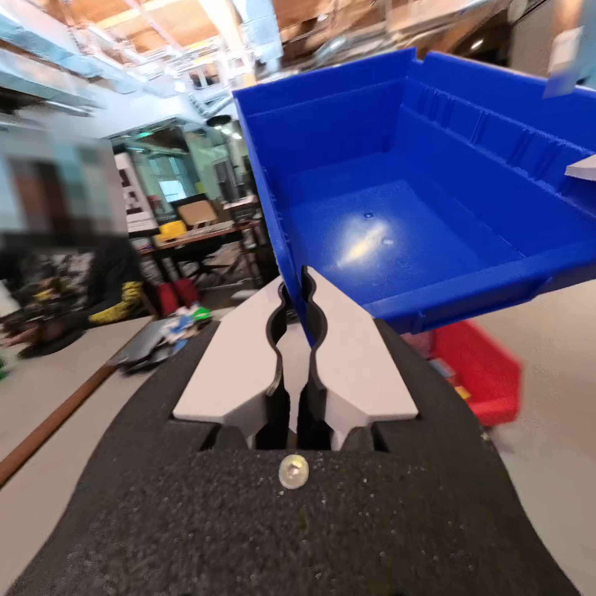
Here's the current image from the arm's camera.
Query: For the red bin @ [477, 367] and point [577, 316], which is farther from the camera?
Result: point [577, 316]
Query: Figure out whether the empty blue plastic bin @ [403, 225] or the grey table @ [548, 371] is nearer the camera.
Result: empty blue plastic bin
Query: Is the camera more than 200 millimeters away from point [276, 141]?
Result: Yes
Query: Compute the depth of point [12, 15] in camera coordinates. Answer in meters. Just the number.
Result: 2.299
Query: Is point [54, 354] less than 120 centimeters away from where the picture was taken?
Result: Yes
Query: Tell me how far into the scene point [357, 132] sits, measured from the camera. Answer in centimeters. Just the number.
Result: 31.9
